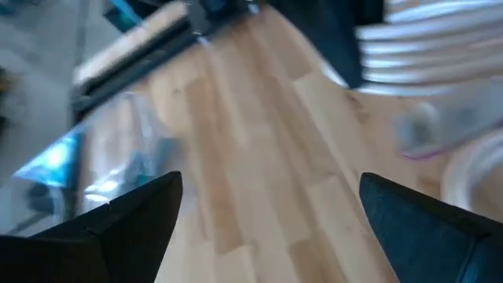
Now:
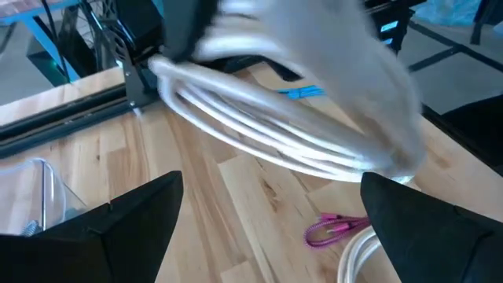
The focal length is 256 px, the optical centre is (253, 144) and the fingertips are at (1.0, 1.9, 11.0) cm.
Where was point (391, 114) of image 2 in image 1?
out of view
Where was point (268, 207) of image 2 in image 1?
[353, 120]
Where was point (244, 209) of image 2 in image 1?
[325, 122]
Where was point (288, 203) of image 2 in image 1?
[377, 114]
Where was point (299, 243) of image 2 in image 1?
[393, 154]
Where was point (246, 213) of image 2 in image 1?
[328, 126]
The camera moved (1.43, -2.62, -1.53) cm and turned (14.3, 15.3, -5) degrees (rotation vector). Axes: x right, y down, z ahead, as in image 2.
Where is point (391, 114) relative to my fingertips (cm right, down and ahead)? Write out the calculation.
In image 1: out of view, so can't triangulate
Depth ≈ 10.1 cm
Right of the camera = (x − centre x) × depth ÷ focal length = (391 − 253) × 10.1 ÷ 256 = 5.4 cm
Down from the camera = (y − centre y) × depth ÷ focal length = (114 − 144) × 10.1 ÷ 256 = -1.2 cm
Offset = (right, down, depth) − fingertips = (5.4, -1.2, 10.1) − (1.0, 1.9, 11.0) = (4.4, -3.1, -0.9) cm
Would closing now pinch that exact spot? no
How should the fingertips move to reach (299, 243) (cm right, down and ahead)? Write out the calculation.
In image 1: (393, 154)
Lens distortion: small
Without the rotation = (393, 154) rotated by (-14.3, -15.3, 5) degrees = (314, 225)
Disparity in y = 225 − 243 = -18 px
Pixels from centre = 225 − 144 = 81 px
Depth = (focal length × move down − pixels from centre × move ahead) ÷ disparity = (256 × (-2.62) − 81 × (-1.53)) ÷ (-18) = (-670.72 − (-123.93)) ÷ (-18) = -546.79 ÷ (-18) = 30.4 cm
Right of the camera = (x − centre x) × depth ÷ focal length = (299 − 253) × 30.4 ÷ 256 = 5.5 cm
Down from the camera = (y − centre y) × depth ÷ focal length = (243 − 144) × 30.4 ÷ 256 = 11.8 cm
Offset = (right, down, depth) − fingertips = (5.5, 11.8, 30.4) − (1.0, 1.9, 11.0) = (4.5, 9.9, 19.4) cm
Would closing now pinch that exact spot? no
